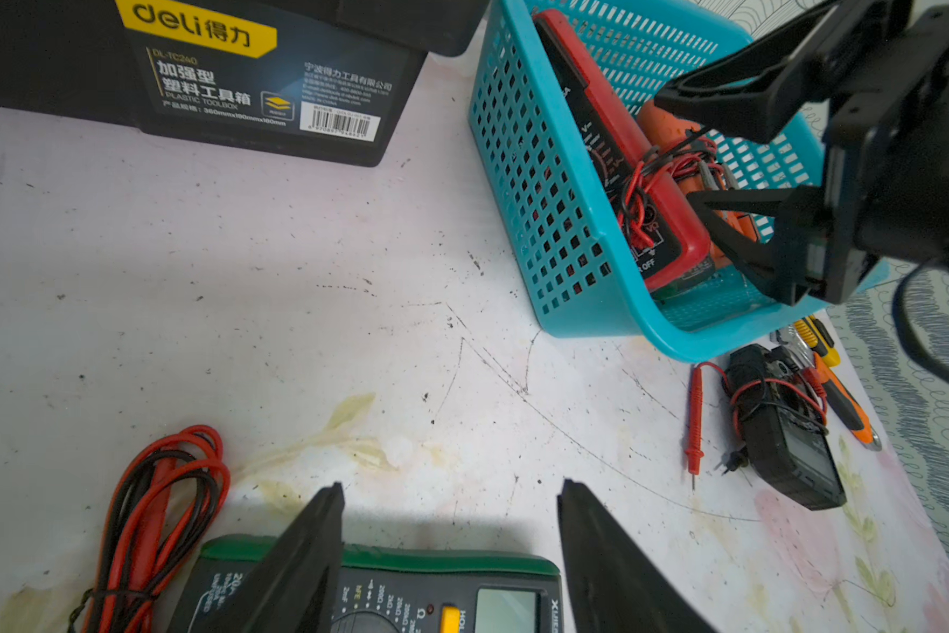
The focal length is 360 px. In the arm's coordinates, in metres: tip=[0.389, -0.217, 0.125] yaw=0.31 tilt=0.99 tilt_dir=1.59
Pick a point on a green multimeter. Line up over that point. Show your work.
Green multimeter: pixel (404, 591)
Where the gripper would land: (370, 500)
Gap right in the picture: about 0.013 m
Gap up in the picture: about -0.032 m
Picture right, in the arm's axes = (cos(yaw), sin(yaw)) = (cos(0.31), sin(0.31)) = (0.952, 0.305)
Picture up, in the arm's axes = (-sin(yaw), cos(yaw)) = (-0.305, 0.952)
Move = gap right * picture right + gap up * picture up = 0.013 * (0.952, 0.305) + (-0.032) * (-0.305, 0.952) = (0.022, -0.026) m
Goal = tip + move = (0.389, -0.217) + (0.022, -0.026) = (0.411, -0.243) m
Distance to move = sqrt(0.022^2 + (-0.026)^2) = 0.034 m
Already lined up (within 0.02 m)? 0.034 >= 0.02, so no
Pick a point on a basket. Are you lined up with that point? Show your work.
Basket: pixel (651, 36)
Where the gripper would land: (370, 500)
Gap right in the picture: about 0.191 m
Gap up in the picture: about 0.335 m
Picture right, in the arm's axes = (cos(yaw), sin(yaw)) = (cos(0.31), sin(0.31)) = (0.952, 0.305)
Picture up, in the arm's axes = (-sin(yaw), cos(yaw)) = (-0.305, 0.952)
Move = gap right * picture right + gap up * picture up = 0.191 * (0.952, 0.305) + 0.335 * (-0.305, 0.952) = (0.080, 0.377) m
Goal = tip + move = (0.389, -0.217) + (0.080, 0.377) = (0.469, 0.160) m
Distance to move = sqrt(0.080^2 + 0.377^2) = 0.385 m
Lined up (within 0.02 m)? 0.385 >= 0.02, so no
